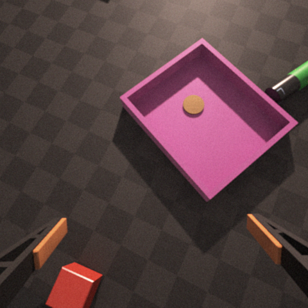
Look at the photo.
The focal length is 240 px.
[request] Please report the distance between the lens and the cube at [74, 287]. [centimetres]
[reply] 18.7
[request] In the actual world, the cube at [74, 287] is how far from the coin at [193, 105]? [centimetres]
[reply] 20.4
[request] Tell me the distance from the camera to the tray at [212, 130]. [centimetres]
[reply] 25.0
[request] From where this photo was taken, how far away is the battery at [297, 79]? [centimetres]
[reply] 24.4
[request] Depth of pixel [272, 68] from the viewer? [centimetres]
[reply] 27.3
[request] How much deeper does pixel [256, 81] sit in the image than pixel [218, 232]? [centimetres]
[reply] 4.7
